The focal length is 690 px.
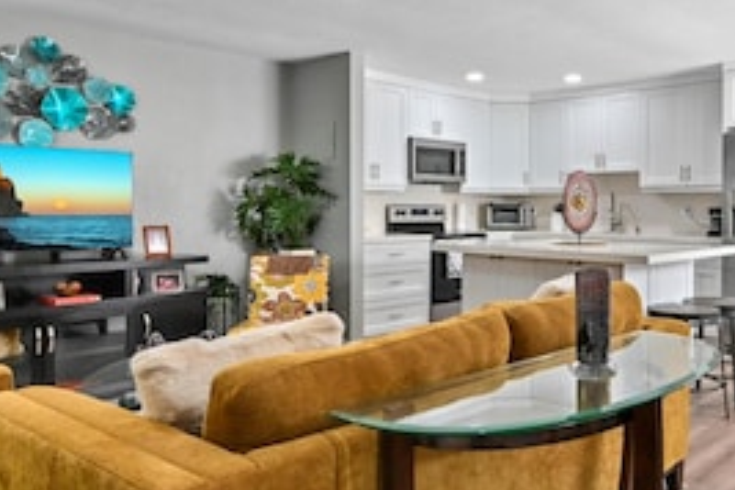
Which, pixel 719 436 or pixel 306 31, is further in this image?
pixel 306 31

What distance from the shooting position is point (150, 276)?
4.93 metres

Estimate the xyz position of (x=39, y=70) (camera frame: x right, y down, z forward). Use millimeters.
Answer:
(-2015, -1134, 4679)

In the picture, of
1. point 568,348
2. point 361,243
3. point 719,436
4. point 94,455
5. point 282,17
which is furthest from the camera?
point 361,243

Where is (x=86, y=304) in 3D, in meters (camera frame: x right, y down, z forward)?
(-1.65, 0.34, 4.55)

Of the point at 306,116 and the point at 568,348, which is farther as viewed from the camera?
the point at 306,116

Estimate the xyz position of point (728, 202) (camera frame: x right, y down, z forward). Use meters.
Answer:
(2.91, -0.35, 5.11)

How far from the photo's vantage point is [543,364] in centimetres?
197

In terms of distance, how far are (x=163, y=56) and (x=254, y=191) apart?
1.19 meters

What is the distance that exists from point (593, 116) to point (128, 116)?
165 inches

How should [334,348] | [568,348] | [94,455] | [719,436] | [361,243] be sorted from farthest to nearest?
[361,243]
[719,436]
[568,348]
[334,348]
[94,455]

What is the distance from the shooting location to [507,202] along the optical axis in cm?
747

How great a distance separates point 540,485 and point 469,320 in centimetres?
57

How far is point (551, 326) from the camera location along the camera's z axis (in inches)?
85.5

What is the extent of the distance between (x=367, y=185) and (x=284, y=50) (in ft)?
4.56

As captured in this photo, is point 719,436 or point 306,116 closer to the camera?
point 719,436

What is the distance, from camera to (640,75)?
19.1 feet

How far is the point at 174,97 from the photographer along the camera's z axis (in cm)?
530

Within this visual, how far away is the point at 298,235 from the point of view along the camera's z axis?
5566mm

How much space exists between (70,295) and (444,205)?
363cm

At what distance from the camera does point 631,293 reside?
2.67 m

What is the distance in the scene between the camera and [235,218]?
563 cm

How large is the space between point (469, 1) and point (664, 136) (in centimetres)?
309
